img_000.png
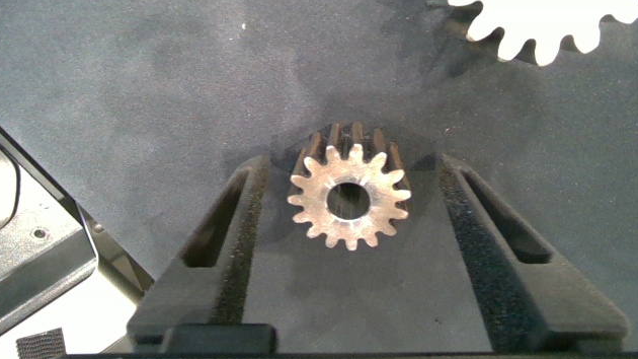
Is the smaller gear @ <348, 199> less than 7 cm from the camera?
nope
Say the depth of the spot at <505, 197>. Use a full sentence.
The z-distance from the camera to the spot at <505, 197> is 13.2 cm.
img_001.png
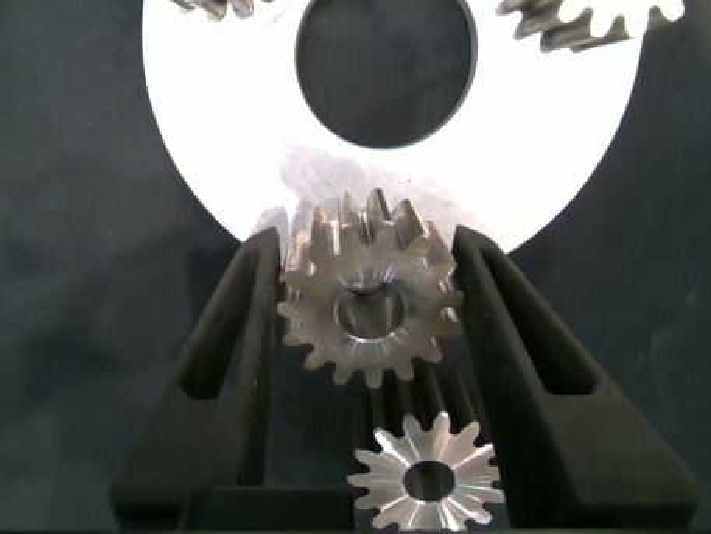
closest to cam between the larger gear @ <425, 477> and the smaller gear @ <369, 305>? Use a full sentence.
Measured from the camera, the closer of the larger gear @ <425, 477> and the smaller gear @ <369, 305> is the smaller gear.
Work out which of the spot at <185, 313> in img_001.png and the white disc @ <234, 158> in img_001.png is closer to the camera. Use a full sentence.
Between the white disc @ <234, 158> in img_001.png and the spot at <185, 313> in img_001.png, the nearer to the camera turns out to be the white disc @ <234, 158> in img_001.png.
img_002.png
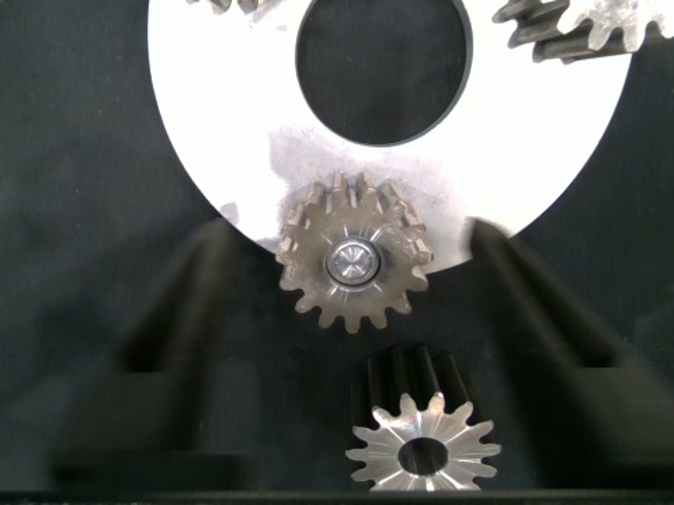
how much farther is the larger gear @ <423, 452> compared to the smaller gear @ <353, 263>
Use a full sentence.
From the camera, the larger gear @ <423, 452> is more distant than the smaller gear @ <353, 263> by 3.8 cm.
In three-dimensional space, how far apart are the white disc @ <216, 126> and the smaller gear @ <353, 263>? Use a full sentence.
From the white disc @ <216, 126> to the smaller gear @ <353, 263> it is 6.3 cm.
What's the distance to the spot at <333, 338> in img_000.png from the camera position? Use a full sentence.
Relative to the camera, the spot at <333, 338> in img_000.png sits at a depth of 18.0 cm.
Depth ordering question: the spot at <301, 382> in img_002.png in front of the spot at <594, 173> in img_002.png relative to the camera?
nope
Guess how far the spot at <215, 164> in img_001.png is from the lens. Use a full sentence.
Seen from the camera, the spot at <215, 164> in img_001.png lies at a depth of 14.9 cm.
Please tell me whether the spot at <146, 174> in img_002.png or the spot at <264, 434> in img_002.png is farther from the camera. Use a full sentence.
Of the spot at <146, 174> in img_002.png and the spot at <264, 434> in img_002.png, the one sitting further away is the spot at <264, 434> in img_002.png.
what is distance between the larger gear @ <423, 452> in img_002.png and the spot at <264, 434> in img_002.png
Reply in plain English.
Straight-line distance, the larger gear @ <423, 452> in img_002.png to the spot at <264, 434> in img_002.png: 6.7 cm.
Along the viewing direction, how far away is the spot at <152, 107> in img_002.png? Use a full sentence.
The camera depth at the spot at <152, 107> in img_002.png is 14.2 cm.
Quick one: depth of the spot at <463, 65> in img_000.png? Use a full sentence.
From where the picture was taken, the spot at <463, 65> in img_000.png is about 11.1 cm away.
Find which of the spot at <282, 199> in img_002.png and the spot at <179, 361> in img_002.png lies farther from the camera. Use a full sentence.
When the spot at <282, 199> in img_002.png and the spot at <179, 361> in img_002.png are compared by camera distance, the farther is the spot at <282, 199> in img_002.png.
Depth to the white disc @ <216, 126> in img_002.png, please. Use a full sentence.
The white disc @ <216, 126> in img_002.png lies at roughly 13.8 cm from the camera.
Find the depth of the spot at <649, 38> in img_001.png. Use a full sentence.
The distance between the lens and the spot at <649, 38> in img_001.png is 14.5 cm.
